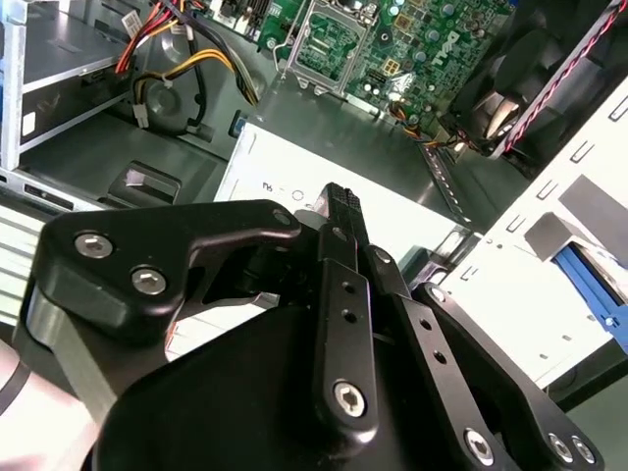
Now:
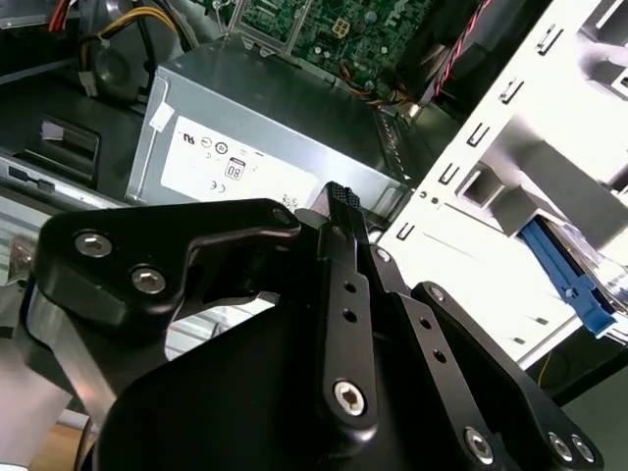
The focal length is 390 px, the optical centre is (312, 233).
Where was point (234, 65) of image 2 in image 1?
[298, 109]
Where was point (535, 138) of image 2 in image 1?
hidden
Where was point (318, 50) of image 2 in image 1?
[368, 87]
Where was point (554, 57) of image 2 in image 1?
[624, 123]
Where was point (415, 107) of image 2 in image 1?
[461, 144]
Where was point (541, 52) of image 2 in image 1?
[613, 119]
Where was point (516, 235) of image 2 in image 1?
[550, 260]
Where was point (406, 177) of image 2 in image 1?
[466, 219]
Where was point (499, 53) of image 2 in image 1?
[570, 116]
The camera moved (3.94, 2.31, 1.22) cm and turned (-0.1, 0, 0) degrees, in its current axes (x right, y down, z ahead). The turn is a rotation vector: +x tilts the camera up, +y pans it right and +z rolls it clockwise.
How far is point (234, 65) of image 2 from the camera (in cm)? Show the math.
Match in image 1: (298, 109)
Lens distortion: small
Corrected for the turn = (298, 109) rotated by (0.1, 0, 0) degrees = (298, 108)
Disparity in x = 298 − 234 = 64 px
Pixels from centre = 298 − 312 = -14 px
Depth = (focal length × move right − pixels from centre × move ahead) ÷ disparity = (390 × 3.94 − (-14) × 1.22) ÷ 64 = (1536.6 − (-17.08)) ÷ 64 = 1553.68 ÷ 64 = 24.3 cm
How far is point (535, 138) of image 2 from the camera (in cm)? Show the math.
Match in image 1: hidden, so can't triangulate
Depth by eye ≈ 34.4 cm
